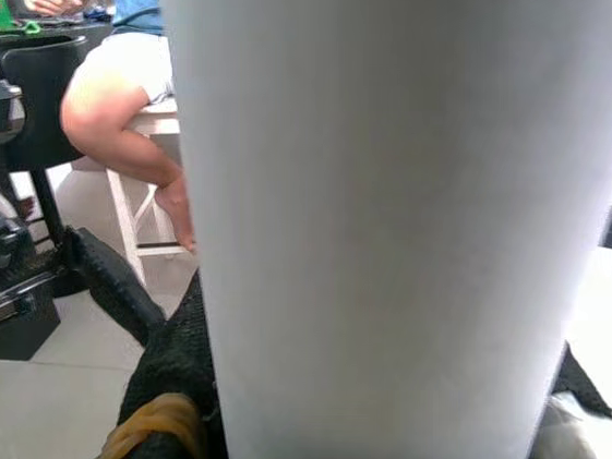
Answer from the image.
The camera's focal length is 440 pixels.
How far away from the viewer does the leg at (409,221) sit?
1.8 inches
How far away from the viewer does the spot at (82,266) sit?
6.9 inches
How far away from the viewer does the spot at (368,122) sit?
1.7 inches
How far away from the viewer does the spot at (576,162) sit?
1.8 inches
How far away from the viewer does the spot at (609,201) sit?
2.0 inches
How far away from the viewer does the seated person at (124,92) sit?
32.3 inches
